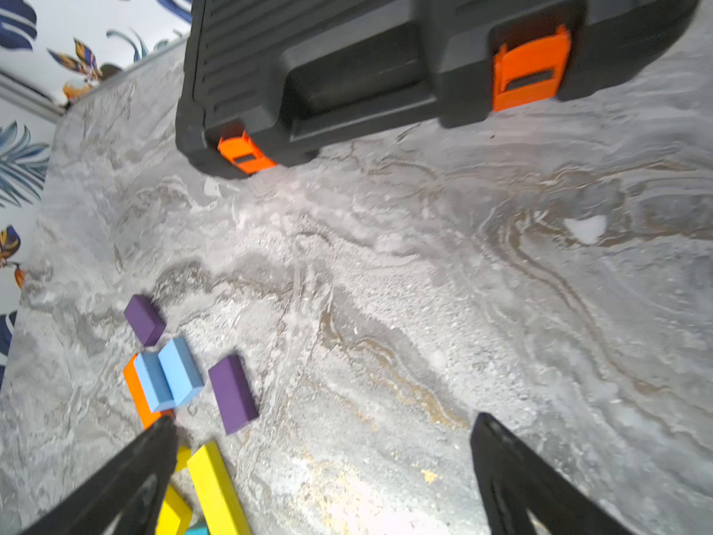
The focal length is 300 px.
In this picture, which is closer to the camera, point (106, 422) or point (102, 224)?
point (106, 422)

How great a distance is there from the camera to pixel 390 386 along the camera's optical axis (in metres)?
0.236

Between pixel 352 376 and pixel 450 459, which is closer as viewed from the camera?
pixel 450 459

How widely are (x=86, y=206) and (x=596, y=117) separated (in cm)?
63.9

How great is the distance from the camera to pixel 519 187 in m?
0.230

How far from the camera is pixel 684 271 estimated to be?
0.630ft

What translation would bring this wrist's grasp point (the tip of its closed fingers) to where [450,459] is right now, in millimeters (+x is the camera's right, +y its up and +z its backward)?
(72, -74, -119)

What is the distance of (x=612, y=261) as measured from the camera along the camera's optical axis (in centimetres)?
20.4

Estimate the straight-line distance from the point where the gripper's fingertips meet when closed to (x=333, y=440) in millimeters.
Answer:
170

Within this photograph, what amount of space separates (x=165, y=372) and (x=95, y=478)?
0.286 meters

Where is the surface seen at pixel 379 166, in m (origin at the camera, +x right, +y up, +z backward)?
(0.019, 0.085, -0.272)

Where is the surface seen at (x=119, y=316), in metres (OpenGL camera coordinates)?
(-0.312, -0.060, -0.366)

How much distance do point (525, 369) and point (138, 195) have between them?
0.484 metres

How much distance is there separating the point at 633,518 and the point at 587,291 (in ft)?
0.383

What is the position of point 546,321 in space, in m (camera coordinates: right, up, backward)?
(0.123, -0.033, -0.210)

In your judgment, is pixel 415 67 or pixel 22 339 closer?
pixel 415 67

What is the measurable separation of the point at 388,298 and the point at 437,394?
0.074m

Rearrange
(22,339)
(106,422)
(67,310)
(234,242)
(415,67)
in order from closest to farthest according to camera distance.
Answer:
(415,67), (234,242), (106,422), (67,310), (22,339)

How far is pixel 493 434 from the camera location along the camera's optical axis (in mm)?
90

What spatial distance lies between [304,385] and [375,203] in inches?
6.35

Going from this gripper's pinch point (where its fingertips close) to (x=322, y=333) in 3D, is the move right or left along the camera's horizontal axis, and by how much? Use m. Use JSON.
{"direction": "left", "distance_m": 0.023}

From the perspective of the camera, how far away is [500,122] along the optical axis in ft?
0.795

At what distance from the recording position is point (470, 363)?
0.221 metres

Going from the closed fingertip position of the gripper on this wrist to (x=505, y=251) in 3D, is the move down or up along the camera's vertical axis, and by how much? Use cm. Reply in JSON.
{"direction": "up", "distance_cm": 6.0}

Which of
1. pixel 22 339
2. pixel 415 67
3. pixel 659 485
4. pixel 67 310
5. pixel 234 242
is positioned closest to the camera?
pixel 659 485

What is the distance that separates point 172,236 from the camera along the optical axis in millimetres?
355

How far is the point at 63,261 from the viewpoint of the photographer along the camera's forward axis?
43.7cm
